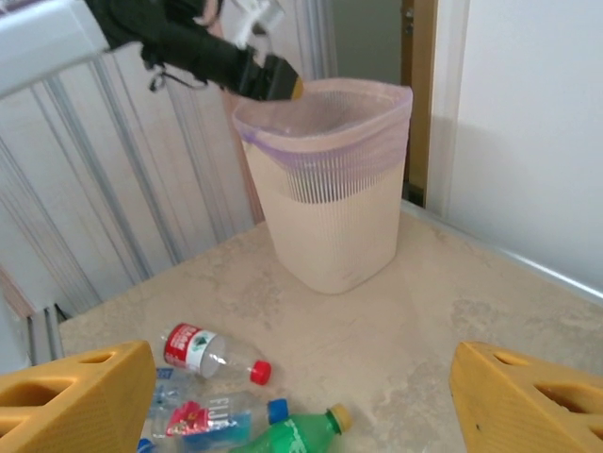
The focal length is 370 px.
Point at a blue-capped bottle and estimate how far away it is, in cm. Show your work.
Position in the image: (227, 420)
Edges: (153, 430), (287, 413)
Span in the image = √((287 - 153)² + (430 - 413)²) = 135 px
Actual span ≈ 16.5 cm
Depth = focal length · actual span / span in the image = 370 · 16.5 / 135 = 45.2 cm
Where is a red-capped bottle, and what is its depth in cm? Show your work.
Position in the image: (202, 351)
Edges: (209, 378), (222, 335)
Span in the image = √((222 - 209)² + (378 - 335)²) = 45 px
Actual span ≈ 6.4 cm
Depth = focal length · actual span / span in the image = 370 · 6.4 / 45 = 52.6 cm
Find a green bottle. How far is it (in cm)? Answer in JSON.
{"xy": [306, 433], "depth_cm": 41.3}
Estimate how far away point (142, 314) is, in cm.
68.3
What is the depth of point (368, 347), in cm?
55.7
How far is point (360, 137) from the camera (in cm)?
48.4
